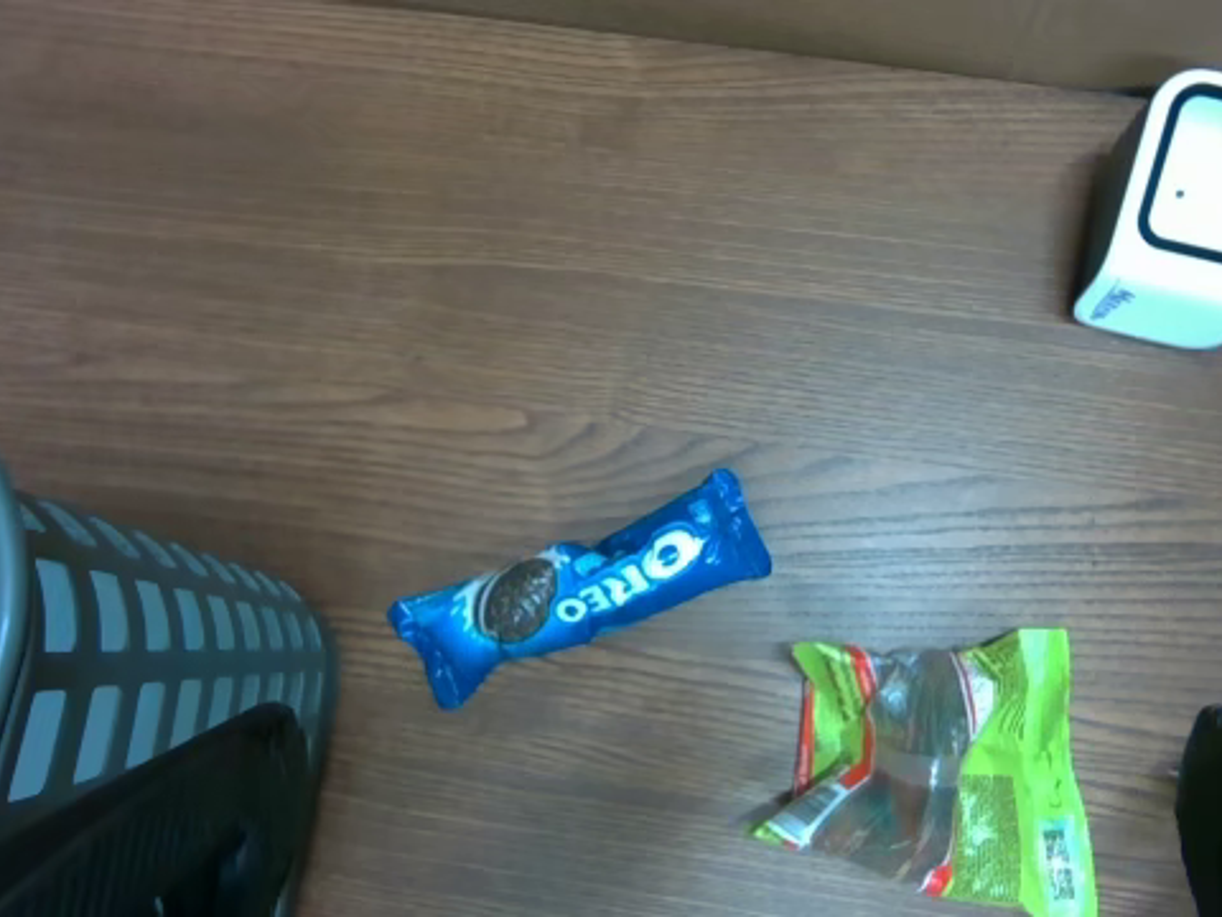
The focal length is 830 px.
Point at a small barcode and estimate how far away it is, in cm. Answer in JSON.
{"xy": [810, 811], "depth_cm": 39.7}
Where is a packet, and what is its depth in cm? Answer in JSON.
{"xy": [935, 798], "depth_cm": 38.6}
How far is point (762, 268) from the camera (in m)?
0.491
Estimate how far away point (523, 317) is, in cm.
48.4
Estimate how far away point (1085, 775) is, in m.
0.438
